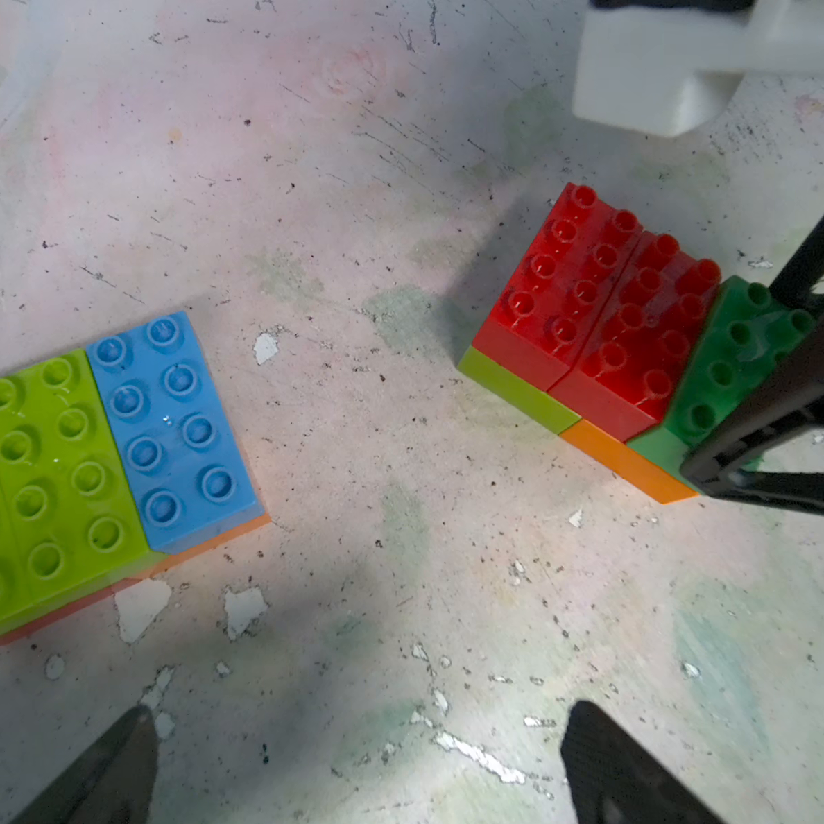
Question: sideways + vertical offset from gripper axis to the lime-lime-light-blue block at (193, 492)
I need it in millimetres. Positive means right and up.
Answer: -48, 17

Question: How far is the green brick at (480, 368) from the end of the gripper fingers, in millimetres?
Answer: 124

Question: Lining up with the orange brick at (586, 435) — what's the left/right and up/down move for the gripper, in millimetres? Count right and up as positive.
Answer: 84, 13

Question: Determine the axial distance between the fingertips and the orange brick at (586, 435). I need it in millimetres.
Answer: 94

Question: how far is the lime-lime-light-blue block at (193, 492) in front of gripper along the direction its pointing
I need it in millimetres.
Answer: 50

